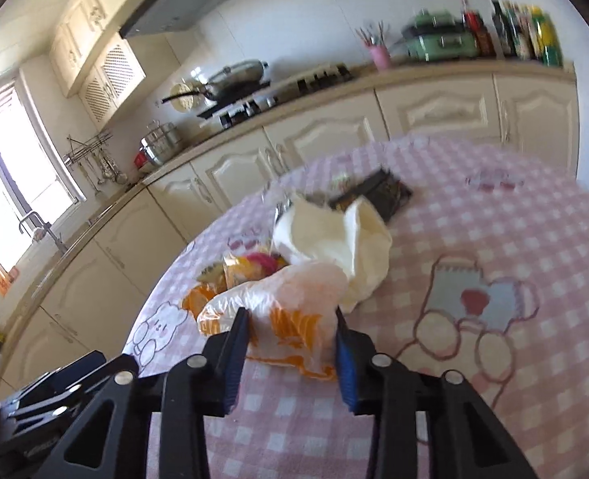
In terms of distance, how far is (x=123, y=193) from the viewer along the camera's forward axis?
4.949 feet

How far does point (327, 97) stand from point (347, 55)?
1.962 feet

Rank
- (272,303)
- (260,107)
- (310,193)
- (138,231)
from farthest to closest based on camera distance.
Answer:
(138,231)
(260,107)
(310,193)
(272,303)

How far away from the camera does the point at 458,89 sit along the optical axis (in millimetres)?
534

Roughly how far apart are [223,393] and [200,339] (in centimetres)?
16.2

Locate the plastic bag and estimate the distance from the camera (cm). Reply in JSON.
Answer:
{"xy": [284, 304], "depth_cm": 10.4}

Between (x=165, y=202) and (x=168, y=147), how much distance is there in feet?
1.48

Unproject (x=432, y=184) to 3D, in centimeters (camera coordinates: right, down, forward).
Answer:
(15.3, -6.2, 24.3)

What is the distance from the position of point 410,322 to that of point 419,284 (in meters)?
0.03

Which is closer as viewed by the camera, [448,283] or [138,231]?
[448,283]

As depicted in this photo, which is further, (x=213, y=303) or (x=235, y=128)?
(x=235, y=128)

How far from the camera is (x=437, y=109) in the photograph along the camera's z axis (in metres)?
0.61

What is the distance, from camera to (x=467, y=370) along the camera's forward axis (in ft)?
0.33

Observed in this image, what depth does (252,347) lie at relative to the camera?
119 millimetres

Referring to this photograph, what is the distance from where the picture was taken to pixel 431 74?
1.776ft

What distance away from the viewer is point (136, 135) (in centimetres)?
166.6

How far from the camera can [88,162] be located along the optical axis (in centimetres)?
130.3

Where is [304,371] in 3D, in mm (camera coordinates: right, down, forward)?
(5, 64, 109)
